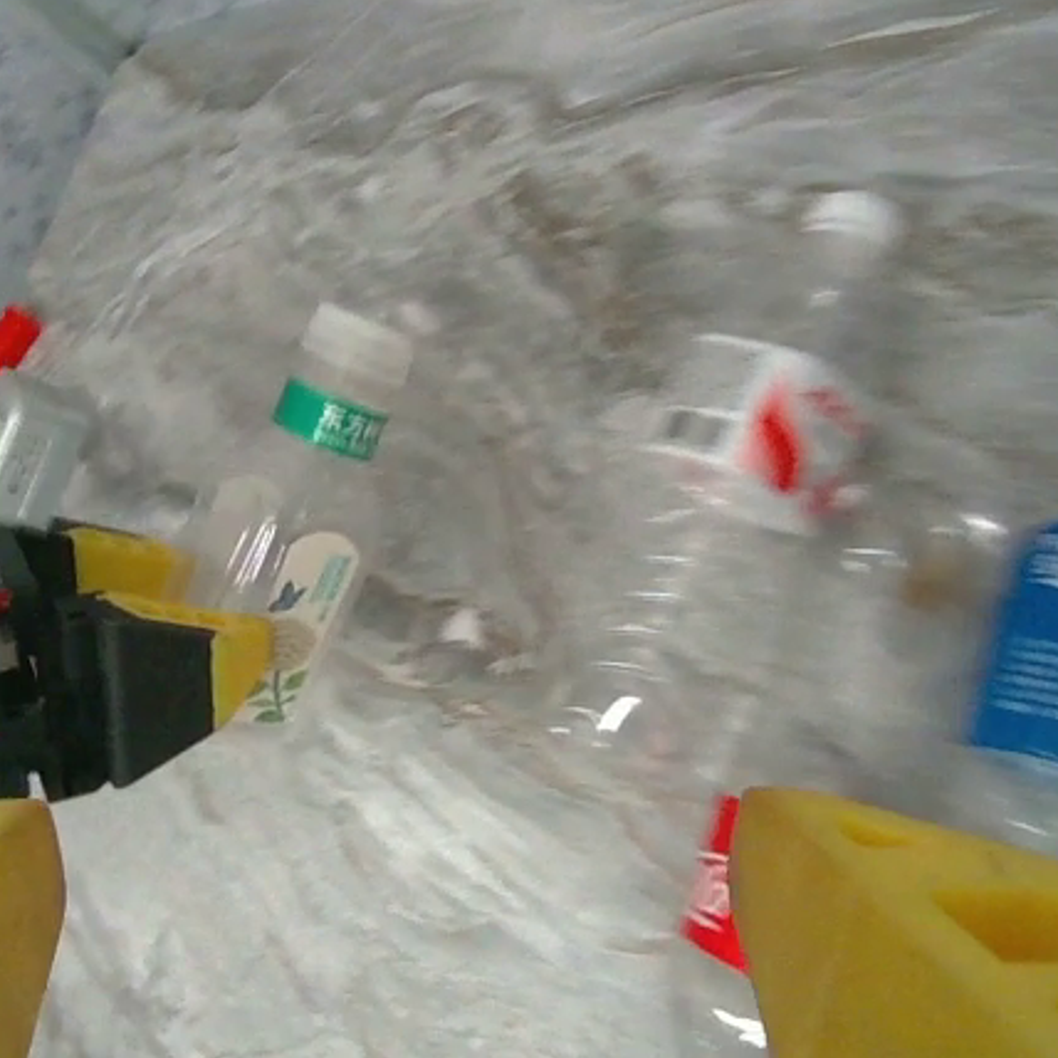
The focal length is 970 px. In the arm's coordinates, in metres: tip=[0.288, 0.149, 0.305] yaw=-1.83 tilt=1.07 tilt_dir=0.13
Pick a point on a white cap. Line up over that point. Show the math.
White cap: pixel (347, 339)
Where the gripper would land: (916, 942)
Gap right in the image ≈ -0.107 m
Gap up in the image ≈ 0.189 m
Image right, in the arm's axes = (cos(yaw), sin(yaw)) = (cos(-1.83), sin(-1.83)) = (-0.256, -0.967)
Image up, in the arm's axes = (-sin(yaw), cos(yaw)) = (0.967, -0.256)
Move = gap right * image right + gap up * image up = -0.107 * (-0.256, -0.967) + 0.189 * (0.967, -0.256) = (0.210, 0.055) m
New position = tip + move = (0.288, 0.149) + (0.210, 0.055) = (0.498, 0.204) m
Distance to move = sqrt(0.210^2 + 0.055^2) = 0.217 m
Lined up already (within 0.02 m)? 0.217 >= 0.02, so no
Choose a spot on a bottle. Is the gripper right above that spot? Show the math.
Bottle: pixel (280, 542)
Where the gripper would land: (916, 942)
Gap right in the image ≈ -0.152 m
Gap up in the image ≈ 0.131 m
Image right, in the arm's axes = (cos(yaw), sin(yaw)) = (cos(-1.83), sin(-1.83)) = (-0.256, -0.967)
Image up, in the arm's axes = (-sin(yaw), cos(yaw)) = (0.967, -0.256)
Move = gap right * image right + gap up * image up = -0.152 * (-0.256, -0.967) + 0.131 * (0.967, -0.256) = (0.166, 0.113) m
New position = tip + move = (0.288, 0.149) + (0.166, 0.113) = (0.454, 0.262) m
Distance to move = sqrt(0.166^2 + 0.113^2) = 0.201 m
Lined up (within 0.02 m)? 0.201 >= 0.02, so no
